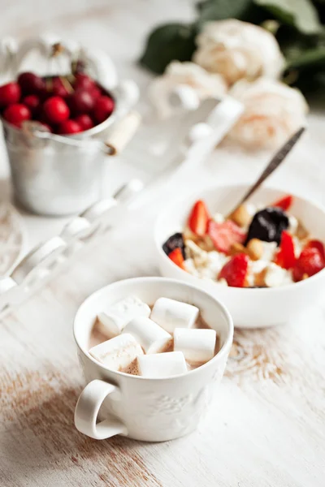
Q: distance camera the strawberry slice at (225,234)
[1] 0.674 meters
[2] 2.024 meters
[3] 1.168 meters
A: 1
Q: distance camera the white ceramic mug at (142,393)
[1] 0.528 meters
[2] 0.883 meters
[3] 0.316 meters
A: 1
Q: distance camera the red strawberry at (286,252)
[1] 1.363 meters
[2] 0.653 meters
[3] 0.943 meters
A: 2
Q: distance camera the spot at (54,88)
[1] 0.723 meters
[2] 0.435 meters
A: 1
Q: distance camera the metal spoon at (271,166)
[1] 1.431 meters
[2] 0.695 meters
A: 2
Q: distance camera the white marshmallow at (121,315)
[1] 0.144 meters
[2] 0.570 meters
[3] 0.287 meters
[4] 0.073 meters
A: 2
